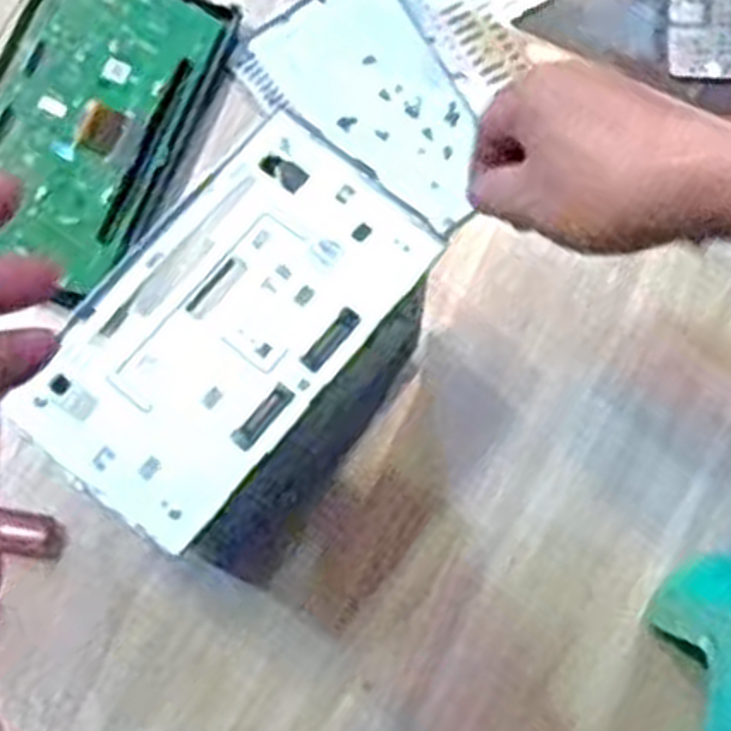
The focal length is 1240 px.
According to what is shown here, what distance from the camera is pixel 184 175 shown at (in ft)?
2.510

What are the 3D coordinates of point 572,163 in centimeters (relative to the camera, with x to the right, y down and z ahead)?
(7.8, -7.6, 46.4)

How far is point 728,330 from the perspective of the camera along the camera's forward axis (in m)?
0.739

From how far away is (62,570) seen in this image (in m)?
0.728

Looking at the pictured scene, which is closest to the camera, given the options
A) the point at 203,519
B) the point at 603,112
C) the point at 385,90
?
the point at 603,112

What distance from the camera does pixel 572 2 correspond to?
2.605ft

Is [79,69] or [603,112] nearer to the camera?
[603,112]

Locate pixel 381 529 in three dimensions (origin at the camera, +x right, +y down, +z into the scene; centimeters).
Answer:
(0.9, 9.5, 72.7)

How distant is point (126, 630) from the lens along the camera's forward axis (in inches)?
28.44

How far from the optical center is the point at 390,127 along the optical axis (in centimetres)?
77.6

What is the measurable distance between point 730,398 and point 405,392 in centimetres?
19.3

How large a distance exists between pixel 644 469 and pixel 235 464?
10.86 inches

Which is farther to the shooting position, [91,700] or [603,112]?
[91,700]

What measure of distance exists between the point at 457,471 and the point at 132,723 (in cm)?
23.0

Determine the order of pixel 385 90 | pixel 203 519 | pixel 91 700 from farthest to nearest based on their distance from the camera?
pixel 385 90 > pixel 91 700 > pixel 203 519

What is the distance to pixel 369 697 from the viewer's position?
0.713 meters

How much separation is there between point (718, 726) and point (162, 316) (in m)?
0.312

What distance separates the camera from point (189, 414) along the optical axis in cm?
58.1

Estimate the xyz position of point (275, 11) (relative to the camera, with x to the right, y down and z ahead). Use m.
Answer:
(-0.058, -0.229, 0.792)

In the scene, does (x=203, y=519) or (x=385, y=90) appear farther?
(x=385, y=90)

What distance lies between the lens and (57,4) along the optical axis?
0.754m

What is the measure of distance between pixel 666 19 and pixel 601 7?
43 millimetres

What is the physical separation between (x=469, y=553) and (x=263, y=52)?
1.108 ft
